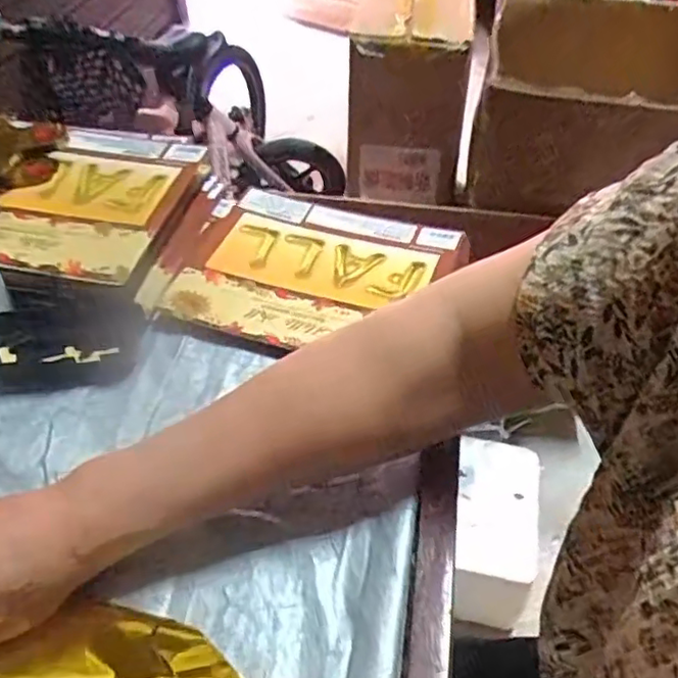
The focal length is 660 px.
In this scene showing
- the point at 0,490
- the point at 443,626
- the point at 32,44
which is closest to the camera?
the point at 443,626

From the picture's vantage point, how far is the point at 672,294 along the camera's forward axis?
0.852ft

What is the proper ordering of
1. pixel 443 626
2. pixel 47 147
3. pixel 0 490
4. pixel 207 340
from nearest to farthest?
pixel 443 626 → pixel 0 490 → pixel 207 340 → pixel 47 147

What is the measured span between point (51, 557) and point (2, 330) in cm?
20.4

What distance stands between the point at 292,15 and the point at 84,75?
1775 millimetres

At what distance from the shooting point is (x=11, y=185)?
20.76 inches

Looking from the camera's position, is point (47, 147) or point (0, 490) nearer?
point (0, 490)

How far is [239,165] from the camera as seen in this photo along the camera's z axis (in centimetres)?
159.9

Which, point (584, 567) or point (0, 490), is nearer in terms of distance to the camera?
point (584, 567)

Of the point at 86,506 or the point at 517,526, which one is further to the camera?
the point at 517,526

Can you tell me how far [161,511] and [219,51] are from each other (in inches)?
63.17

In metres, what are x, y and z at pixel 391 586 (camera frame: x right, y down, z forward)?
(0.027, 0.126, 0.334)

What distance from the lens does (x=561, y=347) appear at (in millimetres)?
293

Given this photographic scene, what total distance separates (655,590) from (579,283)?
12.4 cm

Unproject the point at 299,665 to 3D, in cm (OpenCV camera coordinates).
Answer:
(-1.9, 15.7, 31.6)

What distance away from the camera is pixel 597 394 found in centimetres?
29.4

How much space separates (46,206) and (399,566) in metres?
0.374

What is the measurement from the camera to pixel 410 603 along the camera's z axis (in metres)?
0.327

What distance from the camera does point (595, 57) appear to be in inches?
60.00

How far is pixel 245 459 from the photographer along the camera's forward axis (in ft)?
1.086

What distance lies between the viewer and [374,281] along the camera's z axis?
0.499 metres

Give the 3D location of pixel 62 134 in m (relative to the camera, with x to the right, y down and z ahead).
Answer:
(-0.237, -0.176, 0.563)

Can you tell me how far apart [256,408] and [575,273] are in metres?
0.164
